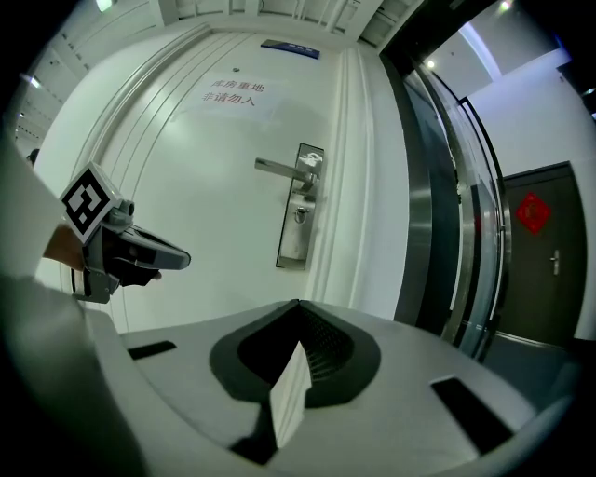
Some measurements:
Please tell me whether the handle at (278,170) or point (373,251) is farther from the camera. point (373,251)
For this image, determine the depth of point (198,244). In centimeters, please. 28.2
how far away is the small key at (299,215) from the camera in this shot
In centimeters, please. 32.7
